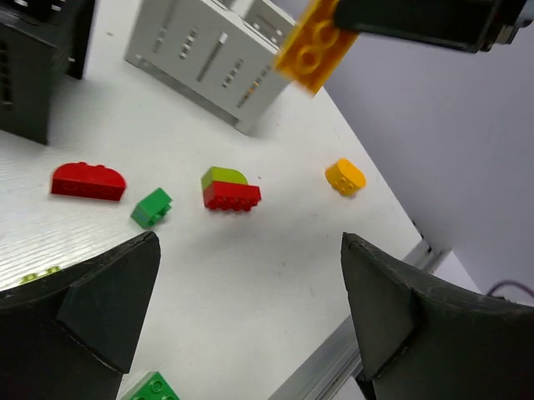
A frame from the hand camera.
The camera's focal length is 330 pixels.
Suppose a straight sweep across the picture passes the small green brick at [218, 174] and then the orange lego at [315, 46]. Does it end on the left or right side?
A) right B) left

A)

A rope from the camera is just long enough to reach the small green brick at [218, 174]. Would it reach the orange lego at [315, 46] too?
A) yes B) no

A)

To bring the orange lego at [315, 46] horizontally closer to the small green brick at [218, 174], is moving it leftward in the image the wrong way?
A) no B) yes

A)

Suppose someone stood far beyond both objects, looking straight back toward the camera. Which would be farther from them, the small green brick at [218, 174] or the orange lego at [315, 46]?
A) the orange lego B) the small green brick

A)

